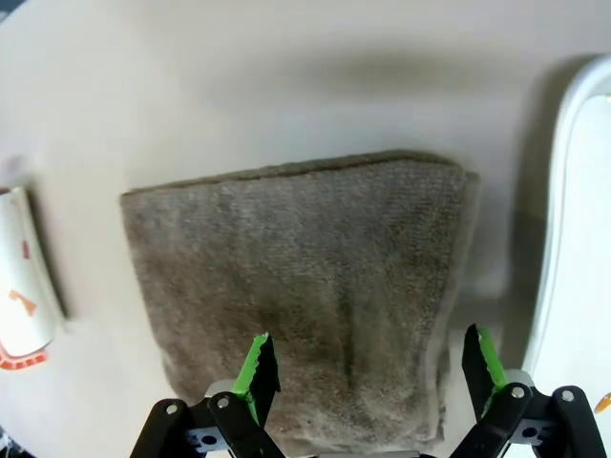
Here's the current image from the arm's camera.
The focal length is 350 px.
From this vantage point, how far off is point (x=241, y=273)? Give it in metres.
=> 0.152 metres
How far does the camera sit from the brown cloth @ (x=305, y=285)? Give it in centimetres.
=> 14.6 centimetres
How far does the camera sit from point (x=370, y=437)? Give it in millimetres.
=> 154 millimetres
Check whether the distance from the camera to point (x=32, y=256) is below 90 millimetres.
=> no
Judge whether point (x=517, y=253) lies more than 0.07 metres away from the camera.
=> yes
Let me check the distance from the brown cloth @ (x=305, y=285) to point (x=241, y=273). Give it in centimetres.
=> 3.0 centimetres
